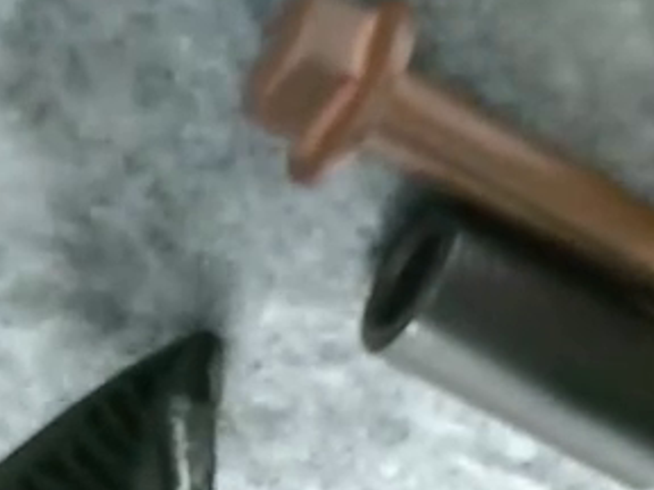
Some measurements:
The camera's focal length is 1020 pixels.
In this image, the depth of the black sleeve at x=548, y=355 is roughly 10 cm.
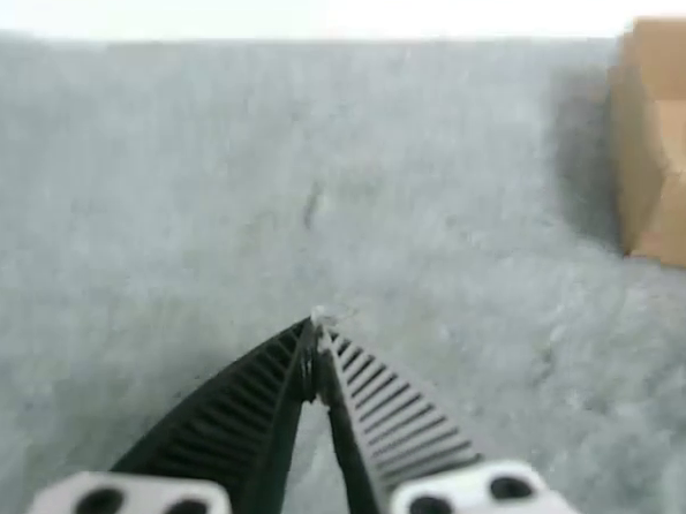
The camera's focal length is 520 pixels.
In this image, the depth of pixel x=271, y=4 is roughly 42 cm.
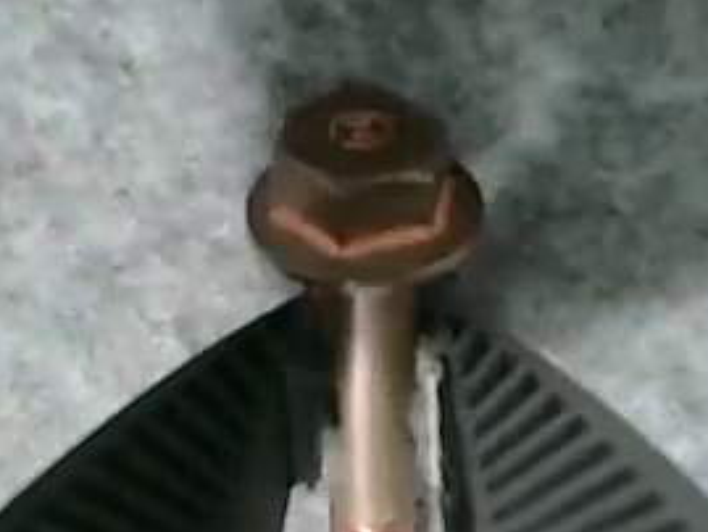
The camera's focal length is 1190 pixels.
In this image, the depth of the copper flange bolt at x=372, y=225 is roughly 10 cm.
